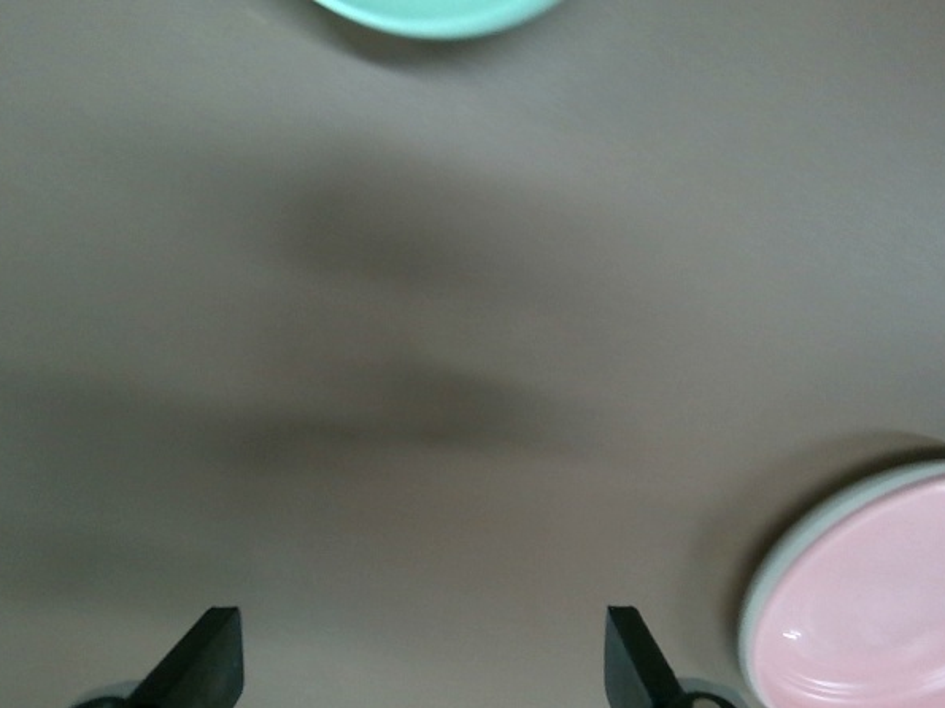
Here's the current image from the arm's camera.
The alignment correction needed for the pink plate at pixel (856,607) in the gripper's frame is 238 mm right and 82 mm down.
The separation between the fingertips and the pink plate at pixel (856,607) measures 312 mm.
